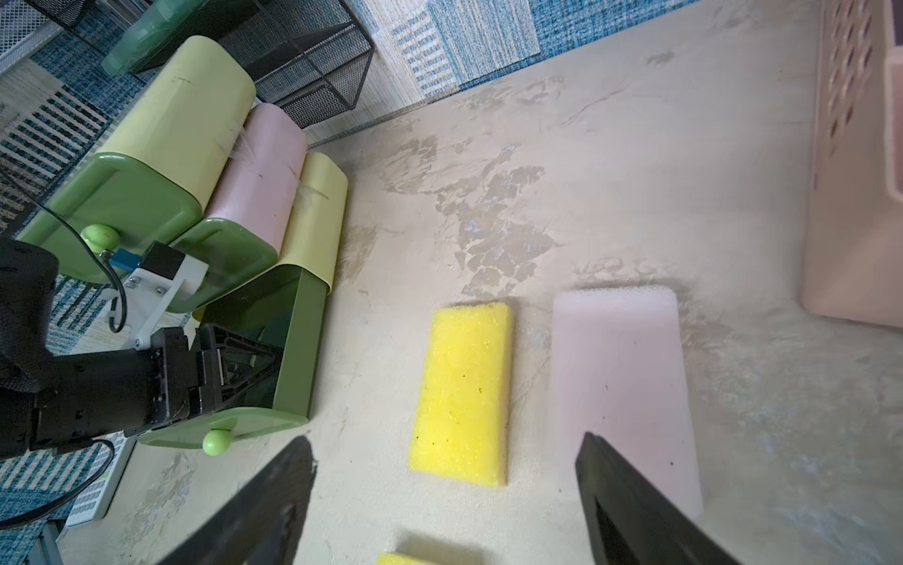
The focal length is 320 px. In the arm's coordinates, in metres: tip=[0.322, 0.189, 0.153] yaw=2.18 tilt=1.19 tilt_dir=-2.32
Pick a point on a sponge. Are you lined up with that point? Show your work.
Sponge: pixel (459, 442)
Going straight down, the gripper lands at: (554, 506)
Gap right in the picture ≈ -0.053 m
Gap up in the picture ≈ 0.034 m
Picture right, in the arm's axes = (cos(yaw), sin(yaw)) = (cos(2.18), sin(2.18)) = (-0.572, 0.820)
Picture up, in the arm's axes = (-sin(yaw), cos(yaw)) = (-0.820, -0.572)
Move = gap right · picture right + gap up · picture up = -0.053 · (-0.572, 0.820) + 0.034 · (-0.820, -0.572) = (0.002, -0.063) m
Goal = tip + move = (0.322, 0.189) + (0.002, -0.063) = (0.324, 0.126) m
Distance to move = √(0.002² + (-0.063)²) = 0.063 m
Lined up (within 0.02 m)? 0.063 ≥ 0.02, so no
